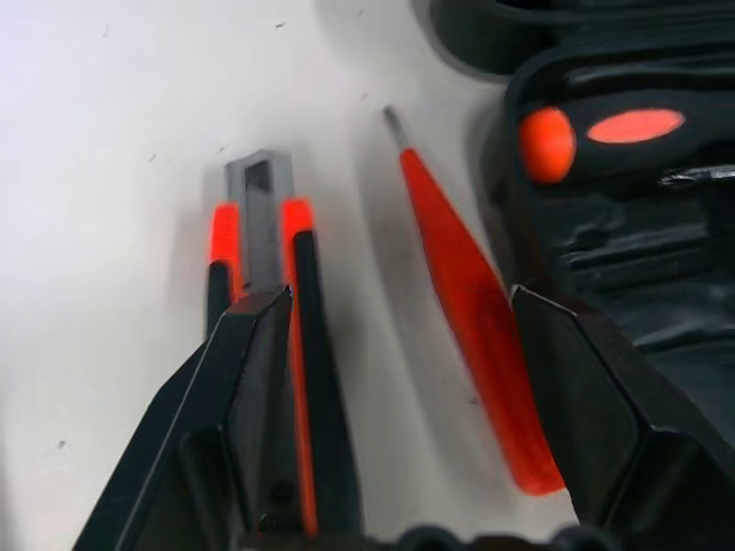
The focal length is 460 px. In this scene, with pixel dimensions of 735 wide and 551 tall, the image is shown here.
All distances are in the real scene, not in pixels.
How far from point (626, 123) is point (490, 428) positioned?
9.9 centimetres

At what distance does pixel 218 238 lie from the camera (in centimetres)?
13.1

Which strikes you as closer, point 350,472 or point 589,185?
point 350,472

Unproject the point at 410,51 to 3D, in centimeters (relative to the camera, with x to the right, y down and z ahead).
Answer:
(1.7, -8.7, 17.2)

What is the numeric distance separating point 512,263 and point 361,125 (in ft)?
0.23

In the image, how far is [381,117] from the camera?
0.531ft

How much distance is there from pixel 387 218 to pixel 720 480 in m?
0.11

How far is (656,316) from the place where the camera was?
0.409 ft

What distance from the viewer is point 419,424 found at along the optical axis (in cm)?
12.3

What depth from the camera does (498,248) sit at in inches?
5.67

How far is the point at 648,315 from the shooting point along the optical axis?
125mm

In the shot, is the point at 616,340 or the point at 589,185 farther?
the point at 589,185

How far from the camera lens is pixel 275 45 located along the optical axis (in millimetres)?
171

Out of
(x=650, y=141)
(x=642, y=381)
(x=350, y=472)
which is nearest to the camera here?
(x=642, y=381)

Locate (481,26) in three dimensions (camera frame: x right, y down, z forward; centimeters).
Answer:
(3.9, -8.4, 14.9)

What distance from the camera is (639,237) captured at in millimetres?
131

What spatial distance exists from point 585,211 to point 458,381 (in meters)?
0.06

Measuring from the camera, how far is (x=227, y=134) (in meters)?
0.16

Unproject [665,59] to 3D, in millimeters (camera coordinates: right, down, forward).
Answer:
(92, -68, 137)

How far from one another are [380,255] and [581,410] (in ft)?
0.27

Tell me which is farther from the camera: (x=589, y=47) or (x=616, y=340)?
(x=589, y=47)

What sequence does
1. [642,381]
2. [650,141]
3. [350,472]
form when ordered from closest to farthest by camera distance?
[642,381] → [350,472] → [650,141]

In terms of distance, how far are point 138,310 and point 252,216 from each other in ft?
0.15
